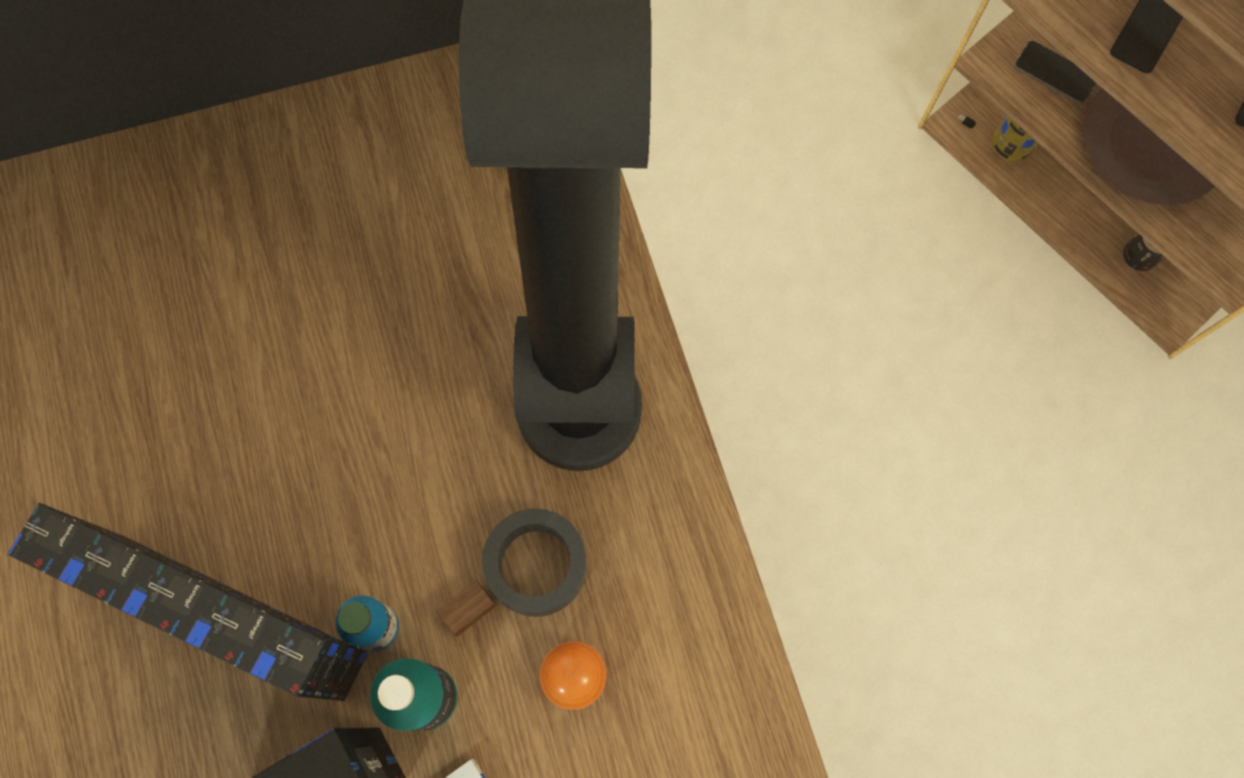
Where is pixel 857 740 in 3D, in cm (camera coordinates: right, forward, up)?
(41.3, 197.4, -61.5)

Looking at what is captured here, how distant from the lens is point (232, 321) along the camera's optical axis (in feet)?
4.275

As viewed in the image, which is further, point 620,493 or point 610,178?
point 620,493

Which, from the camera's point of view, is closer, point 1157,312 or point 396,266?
point 396,266

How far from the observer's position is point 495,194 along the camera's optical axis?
135.3cm

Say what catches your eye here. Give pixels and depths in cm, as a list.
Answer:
- block (466, 608): 118.3 cm
- bottle (366, 623): 110.1 cm

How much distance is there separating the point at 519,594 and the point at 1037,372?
4.507 feet

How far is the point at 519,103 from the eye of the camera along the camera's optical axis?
686 millimetres

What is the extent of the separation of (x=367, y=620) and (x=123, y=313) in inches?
19.55

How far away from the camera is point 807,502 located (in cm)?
209.5

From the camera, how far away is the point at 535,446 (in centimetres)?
123.0

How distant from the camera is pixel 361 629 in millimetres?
1099

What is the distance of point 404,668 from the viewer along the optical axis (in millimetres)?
1053

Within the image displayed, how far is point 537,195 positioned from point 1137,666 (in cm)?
169.6

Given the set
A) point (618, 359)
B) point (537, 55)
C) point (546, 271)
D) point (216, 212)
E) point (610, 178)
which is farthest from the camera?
point (216, 212)

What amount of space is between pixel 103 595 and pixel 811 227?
1.581 m

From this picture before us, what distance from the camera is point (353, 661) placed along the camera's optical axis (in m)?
1.147

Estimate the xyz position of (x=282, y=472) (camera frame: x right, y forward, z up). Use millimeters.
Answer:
(-377, 1253, -92)
